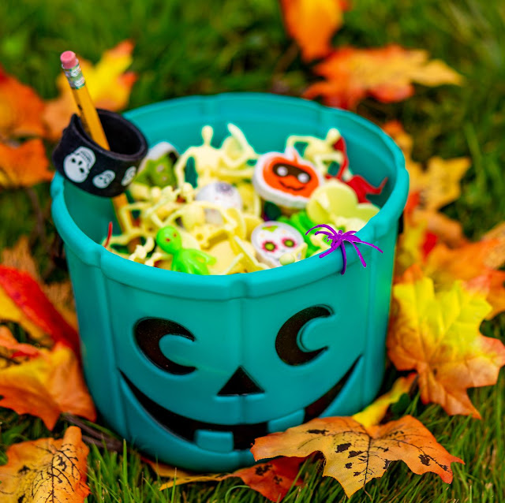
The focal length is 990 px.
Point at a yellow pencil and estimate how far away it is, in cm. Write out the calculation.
Position in the image: (87, 112)
Edges: (66, 50), (123, 230)
Span in the image = √((123 − 66)² + (230 − 50)²) = 189 px
Real span ≈ 11.3 cm
Distance = focal length × real span ÷ span in the image = 990 × 11.3 ÷ 189 = 59.2 cm
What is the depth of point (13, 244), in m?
0.779
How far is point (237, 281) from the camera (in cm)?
54.0
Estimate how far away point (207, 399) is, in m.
0.589
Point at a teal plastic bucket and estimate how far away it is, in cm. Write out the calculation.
Position in the image: (231, 323)
Edges: (133, 443), (364, 121)
Span in the image = √((364 − 133)² + (443 − 121)²) = 396 px
Real span ≈ 23.9 cm
Distance = focal length × real span ÷ span in the image = 990 × 23.9 ÷ 396 = 59.8 cm
